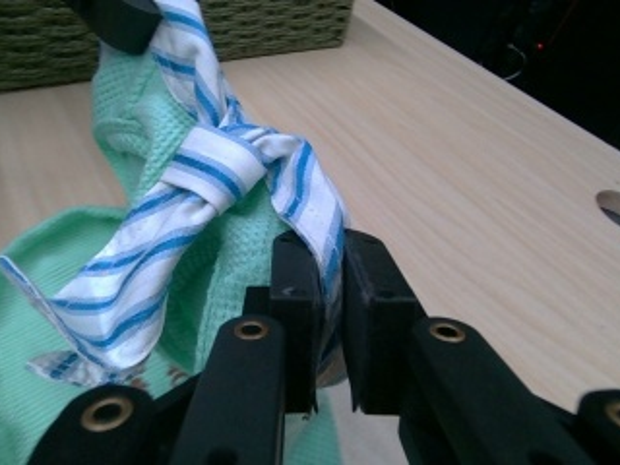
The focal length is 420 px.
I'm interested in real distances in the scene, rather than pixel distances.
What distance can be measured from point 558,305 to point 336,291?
8.68 inches

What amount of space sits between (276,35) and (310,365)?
37.7 cm

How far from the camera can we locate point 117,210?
223 mm

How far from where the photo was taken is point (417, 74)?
0.425m

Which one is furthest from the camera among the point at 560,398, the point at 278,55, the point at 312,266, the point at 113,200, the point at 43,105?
the point at 278,55

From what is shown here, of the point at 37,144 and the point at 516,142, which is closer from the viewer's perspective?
the point at 37,144

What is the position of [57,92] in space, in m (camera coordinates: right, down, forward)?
(-0.186, -0.103, 0.296)

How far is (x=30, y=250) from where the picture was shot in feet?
0.658

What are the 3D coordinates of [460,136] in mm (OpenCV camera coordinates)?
(125, -80, 361)

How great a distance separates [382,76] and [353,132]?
10.8 cm

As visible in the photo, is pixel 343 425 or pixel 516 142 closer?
pixel 343 425

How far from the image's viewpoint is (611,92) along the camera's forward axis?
1195 mm

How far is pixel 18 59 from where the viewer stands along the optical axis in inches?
10.78

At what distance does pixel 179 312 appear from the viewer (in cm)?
11.1

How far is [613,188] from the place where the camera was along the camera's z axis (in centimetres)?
35.3

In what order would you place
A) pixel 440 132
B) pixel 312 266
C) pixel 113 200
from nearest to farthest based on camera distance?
1. pixel 312 266
2. pixel 113 200
3. pixel 440 132

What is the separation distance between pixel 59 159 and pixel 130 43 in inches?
6.37

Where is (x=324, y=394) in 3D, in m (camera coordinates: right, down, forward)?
(0.006, 0.072, 0.188)

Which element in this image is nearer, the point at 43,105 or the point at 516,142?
the point at 43,105

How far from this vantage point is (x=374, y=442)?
181mm

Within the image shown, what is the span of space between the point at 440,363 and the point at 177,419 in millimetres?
39

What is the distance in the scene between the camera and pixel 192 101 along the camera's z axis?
123 mm

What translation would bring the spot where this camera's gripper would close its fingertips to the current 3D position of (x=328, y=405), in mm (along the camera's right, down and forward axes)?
(7, 69, 71)

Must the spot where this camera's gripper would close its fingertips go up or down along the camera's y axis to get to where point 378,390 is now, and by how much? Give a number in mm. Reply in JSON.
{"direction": "down", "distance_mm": 21}

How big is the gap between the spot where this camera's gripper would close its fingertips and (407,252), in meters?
0.156

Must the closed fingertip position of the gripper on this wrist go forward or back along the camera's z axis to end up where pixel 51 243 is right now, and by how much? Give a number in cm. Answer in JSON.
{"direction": "forward", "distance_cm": 9.4}
